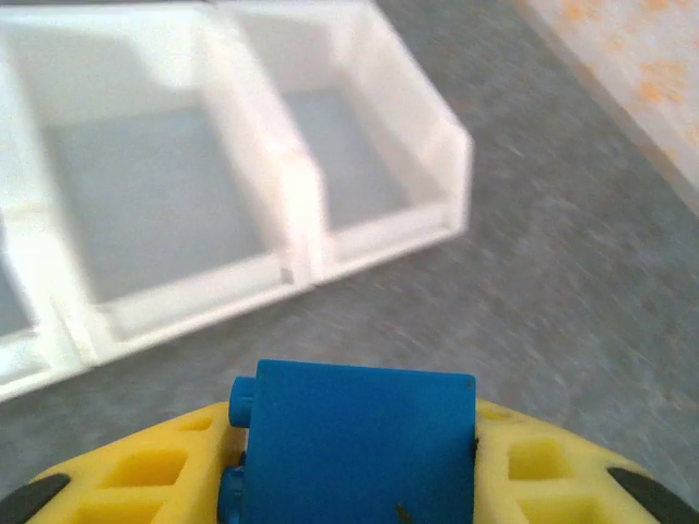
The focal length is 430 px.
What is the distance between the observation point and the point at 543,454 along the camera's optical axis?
2.62 inches

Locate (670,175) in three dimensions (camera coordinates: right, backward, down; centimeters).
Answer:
(35.3, -46.1, -9.5)

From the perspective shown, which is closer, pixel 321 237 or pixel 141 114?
pixel 321 237

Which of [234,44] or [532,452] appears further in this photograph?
[234,44]

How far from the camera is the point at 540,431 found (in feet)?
0.238

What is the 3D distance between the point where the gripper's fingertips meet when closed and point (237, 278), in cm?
14.7

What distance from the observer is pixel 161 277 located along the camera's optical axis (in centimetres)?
25.6

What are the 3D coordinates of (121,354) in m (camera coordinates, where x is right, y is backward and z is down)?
(-0.109, -0.209, 0.045)

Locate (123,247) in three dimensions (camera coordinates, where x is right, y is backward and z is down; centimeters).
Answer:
(-13.3, -25.7, -0.9)

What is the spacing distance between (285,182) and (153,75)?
0.455 ft

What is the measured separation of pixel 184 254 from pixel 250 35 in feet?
0.496

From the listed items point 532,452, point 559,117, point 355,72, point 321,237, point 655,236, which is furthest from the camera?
point 559,117

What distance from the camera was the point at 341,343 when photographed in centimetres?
27.1

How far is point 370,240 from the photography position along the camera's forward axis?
10.38 inches

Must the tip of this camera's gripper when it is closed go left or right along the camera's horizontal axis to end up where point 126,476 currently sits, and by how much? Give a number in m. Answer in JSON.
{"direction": "left", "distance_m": 0.034}

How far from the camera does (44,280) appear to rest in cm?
17.6

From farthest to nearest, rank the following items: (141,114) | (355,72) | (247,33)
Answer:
(355,72) → (141,114) → (247,33)

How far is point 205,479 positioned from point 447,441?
39mm

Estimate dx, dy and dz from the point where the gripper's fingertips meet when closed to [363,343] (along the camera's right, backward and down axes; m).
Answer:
(0.011, -0.182, 0.017)

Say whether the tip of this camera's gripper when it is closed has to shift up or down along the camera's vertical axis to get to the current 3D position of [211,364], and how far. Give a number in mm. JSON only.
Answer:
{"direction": "down", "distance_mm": 23}

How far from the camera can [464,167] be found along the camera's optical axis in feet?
0.925

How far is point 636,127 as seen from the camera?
487 mm

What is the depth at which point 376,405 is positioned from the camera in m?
0.072

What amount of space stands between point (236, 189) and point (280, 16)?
11.7 cm

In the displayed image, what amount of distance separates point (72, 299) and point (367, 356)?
0.540ft

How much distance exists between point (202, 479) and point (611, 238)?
42.4 centimetres

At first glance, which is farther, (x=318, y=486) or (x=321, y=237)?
(x=321, y=237)
